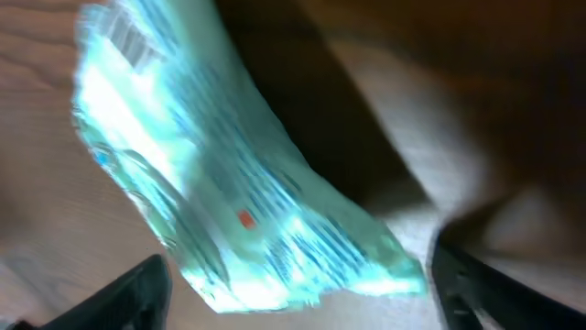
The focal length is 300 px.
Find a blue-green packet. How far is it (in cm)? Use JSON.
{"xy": [230, 184], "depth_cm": 8.1}
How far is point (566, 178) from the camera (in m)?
0.071
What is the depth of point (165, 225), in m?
0.091
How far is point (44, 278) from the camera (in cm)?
31.4
